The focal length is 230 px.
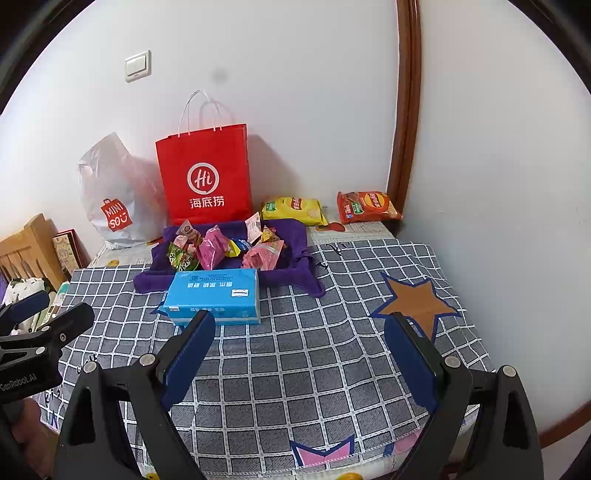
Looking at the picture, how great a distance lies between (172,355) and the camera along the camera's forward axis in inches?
2.77

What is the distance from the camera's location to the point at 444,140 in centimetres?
46.1

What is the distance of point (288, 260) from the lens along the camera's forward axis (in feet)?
1.610

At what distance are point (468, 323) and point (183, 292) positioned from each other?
0.543 metres

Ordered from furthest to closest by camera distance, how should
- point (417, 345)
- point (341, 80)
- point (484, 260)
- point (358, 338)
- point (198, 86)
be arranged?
point (341, 80)
point (198, 86)
point (484, 260)
point (358, 338)
point (417, 345)

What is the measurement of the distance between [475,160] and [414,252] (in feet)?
0.943

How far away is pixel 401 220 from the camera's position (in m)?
0.745

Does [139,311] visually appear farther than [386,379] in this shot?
Yes

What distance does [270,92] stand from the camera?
0.510m

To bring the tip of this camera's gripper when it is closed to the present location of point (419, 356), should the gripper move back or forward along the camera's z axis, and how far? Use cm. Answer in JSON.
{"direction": "back", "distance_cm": 5.7}

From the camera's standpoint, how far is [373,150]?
2.153 feet

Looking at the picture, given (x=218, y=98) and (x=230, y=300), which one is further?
(x=218, y=98)

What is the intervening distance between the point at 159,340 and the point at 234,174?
40.4cm

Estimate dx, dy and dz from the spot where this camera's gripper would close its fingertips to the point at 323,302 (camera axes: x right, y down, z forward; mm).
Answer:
(40, 56, 273)

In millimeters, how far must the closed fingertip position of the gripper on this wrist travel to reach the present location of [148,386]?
93

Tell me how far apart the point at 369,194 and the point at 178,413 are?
729 mm

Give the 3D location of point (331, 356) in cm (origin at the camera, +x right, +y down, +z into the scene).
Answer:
(4.5, 15.6, 30.9)

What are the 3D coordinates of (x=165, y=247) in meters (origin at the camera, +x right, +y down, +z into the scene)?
(-0.321, -0.008, 0.471)

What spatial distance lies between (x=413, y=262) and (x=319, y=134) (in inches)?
17.42

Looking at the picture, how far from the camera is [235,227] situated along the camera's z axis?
1.860ft

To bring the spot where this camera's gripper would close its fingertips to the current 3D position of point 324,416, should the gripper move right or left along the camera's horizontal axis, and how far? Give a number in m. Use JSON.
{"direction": "right", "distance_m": 0.030}

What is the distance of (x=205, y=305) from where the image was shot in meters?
0.320

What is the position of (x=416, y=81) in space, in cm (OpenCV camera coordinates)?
(34.7, -50.8, 47.1)

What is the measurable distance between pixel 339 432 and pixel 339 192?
652mm

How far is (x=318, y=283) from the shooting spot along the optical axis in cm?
42.2

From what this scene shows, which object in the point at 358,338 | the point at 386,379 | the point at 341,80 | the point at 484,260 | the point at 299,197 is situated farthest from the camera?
the point at 299,197

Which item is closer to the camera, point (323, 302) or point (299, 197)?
point (323, 302)
